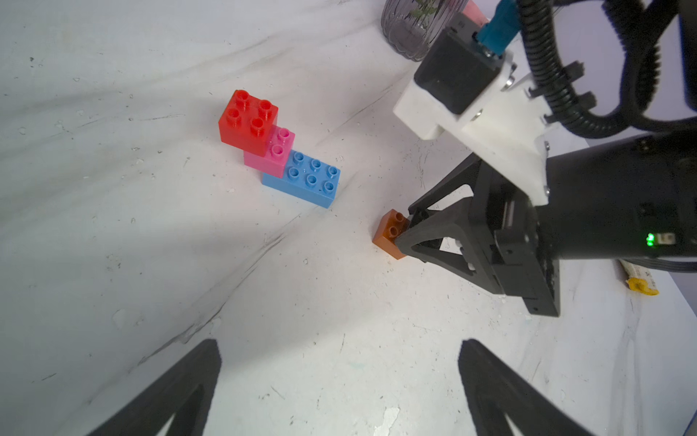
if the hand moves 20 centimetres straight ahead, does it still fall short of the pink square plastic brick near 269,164 No
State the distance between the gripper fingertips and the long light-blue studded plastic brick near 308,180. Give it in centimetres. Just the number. 14.0
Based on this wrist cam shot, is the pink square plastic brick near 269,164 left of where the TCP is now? Yes
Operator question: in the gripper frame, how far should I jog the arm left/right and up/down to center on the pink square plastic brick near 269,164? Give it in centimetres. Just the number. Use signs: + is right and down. [-5.6, -3.5]
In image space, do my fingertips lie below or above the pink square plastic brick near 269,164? Below
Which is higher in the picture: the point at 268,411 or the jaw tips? The jaw tips
